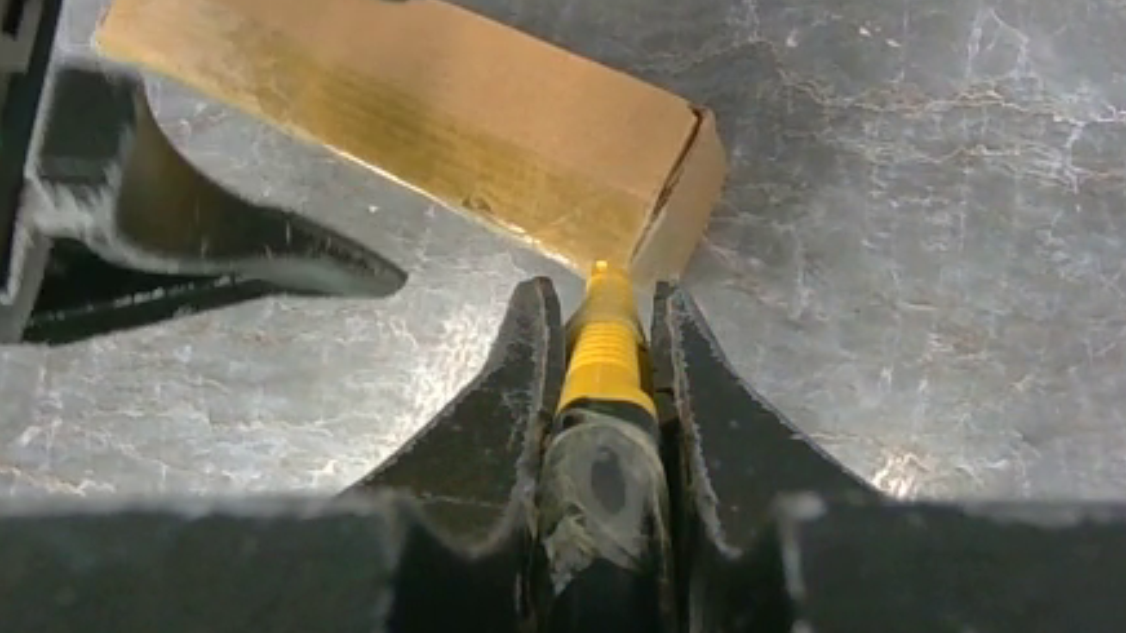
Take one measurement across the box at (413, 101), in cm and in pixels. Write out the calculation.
Real size ~ 5.1 cm
Opposite edges: (382, 172), (456, 7)
Size in pixels = sqrt((456 - 382)**2 + (172 - 7)**2) = 181 px
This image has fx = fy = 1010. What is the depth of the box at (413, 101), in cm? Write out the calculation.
Depth = focal length * real size / size in pixels = 1010 * 5.1 / 181 = 28.5 cm
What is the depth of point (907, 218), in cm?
34.5
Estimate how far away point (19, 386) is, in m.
0.396
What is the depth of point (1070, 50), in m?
0.344
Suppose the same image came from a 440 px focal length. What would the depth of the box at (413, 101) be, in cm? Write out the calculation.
Depth = focal length * real size / size in pixels = 440 * 5.1 / 181 = 12.4 cm
